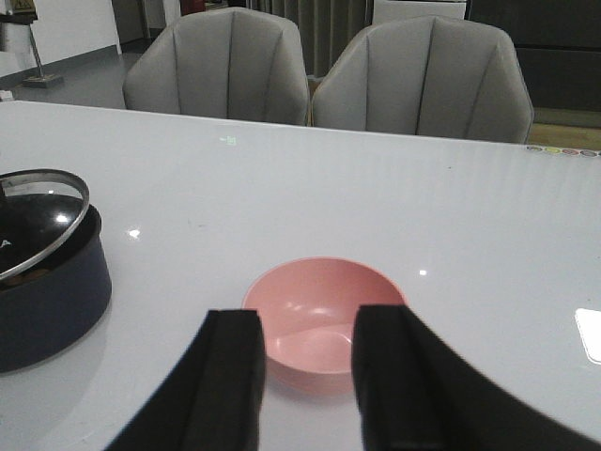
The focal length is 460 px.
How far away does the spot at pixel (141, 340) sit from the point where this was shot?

About 41.9 centimeters

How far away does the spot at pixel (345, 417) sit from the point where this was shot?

About 34.9 centimeters

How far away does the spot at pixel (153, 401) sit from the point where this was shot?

About 8.1 centimeters

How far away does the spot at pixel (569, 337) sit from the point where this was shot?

About 42.1 centimeters

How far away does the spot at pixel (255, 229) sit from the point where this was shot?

About 58.0 centimeters

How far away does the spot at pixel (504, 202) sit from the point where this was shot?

About 63.9 centimeters

